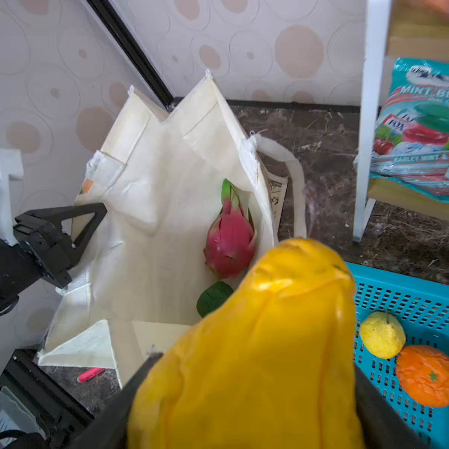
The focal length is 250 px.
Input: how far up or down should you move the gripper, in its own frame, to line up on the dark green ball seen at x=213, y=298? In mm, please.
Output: 195 down
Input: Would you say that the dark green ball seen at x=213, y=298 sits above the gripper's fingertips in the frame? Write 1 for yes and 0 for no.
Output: 1
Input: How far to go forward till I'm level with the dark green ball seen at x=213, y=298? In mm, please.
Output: 248
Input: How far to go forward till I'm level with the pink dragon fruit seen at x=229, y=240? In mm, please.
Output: 298
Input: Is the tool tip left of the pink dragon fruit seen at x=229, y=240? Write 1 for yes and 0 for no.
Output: 0
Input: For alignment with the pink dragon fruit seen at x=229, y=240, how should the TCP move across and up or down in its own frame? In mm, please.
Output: 29 to the left and 125 down
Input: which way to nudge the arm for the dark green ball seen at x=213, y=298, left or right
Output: left
